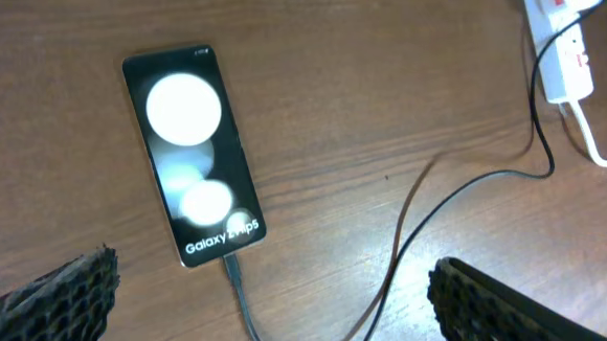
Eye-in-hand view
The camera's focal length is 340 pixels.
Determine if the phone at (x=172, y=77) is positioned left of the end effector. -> yes
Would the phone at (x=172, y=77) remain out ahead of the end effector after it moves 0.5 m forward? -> no
